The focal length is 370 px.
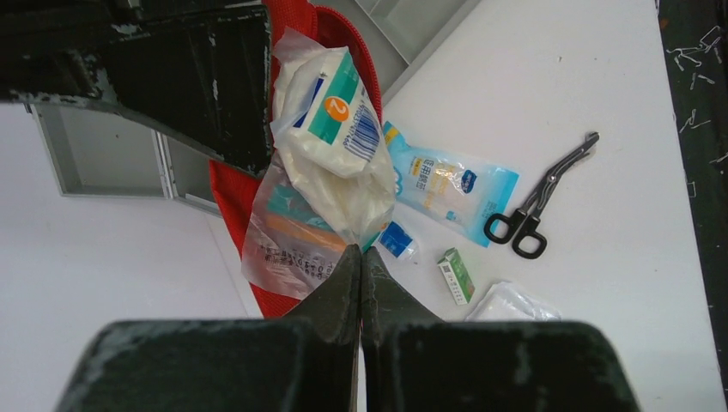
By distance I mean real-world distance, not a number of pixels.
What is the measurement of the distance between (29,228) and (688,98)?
75.6cm

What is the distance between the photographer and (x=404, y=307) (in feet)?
0.28

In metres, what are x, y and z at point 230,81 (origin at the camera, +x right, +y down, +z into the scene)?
(-0.056, -0.052, 0.152)

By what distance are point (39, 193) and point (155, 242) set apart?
6.75 inches

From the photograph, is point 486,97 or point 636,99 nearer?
point 636,99

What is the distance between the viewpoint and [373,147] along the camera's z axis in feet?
0.43

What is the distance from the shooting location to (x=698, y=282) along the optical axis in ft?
1.06

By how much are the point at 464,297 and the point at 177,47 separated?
0.37 meters

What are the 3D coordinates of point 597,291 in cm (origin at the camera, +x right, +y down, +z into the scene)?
(23.3, 8.3, 37.1)

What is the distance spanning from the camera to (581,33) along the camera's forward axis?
1.012ft

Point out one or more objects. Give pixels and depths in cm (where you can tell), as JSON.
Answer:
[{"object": "white packet", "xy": [330, 137], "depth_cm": 12.5}, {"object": "clear bag", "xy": [288, 245]}]

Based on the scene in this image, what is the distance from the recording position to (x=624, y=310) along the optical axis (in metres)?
0.36

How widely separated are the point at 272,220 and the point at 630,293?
0.36 metres

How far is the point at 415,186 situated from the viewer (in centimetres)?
42.2

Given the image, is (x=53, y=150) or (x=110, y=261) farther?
(x=110, y=261)

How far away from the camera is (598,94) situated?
31.7 centimetres

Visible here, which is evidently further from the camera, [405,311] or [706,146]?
[706,146]

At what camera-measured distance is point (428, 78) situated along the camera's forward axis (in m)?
0.39
